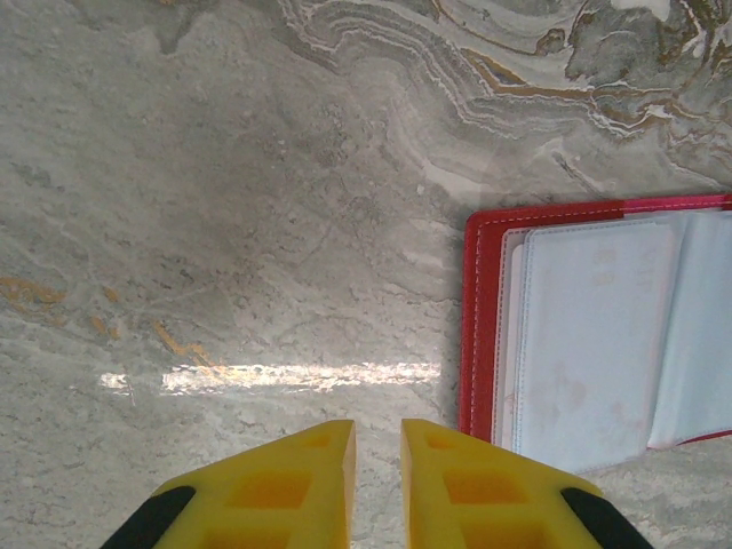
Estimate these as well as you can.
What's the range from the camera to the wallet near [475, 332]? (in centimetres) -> 14.1 centimetres from the camera.
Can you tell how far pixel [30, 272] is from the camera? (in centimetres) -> Approximately 11.0 centimetres.
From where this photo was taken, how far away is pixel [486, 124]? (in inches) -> Estimated at 5.1 inches.
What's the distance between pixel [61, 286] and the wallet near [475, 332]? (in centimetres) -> ~11.6 centimetres
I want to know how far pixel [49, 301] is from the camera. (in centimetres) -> About 11.3 centimetres.
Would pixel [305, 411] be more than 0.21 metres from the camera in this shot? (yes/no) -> No
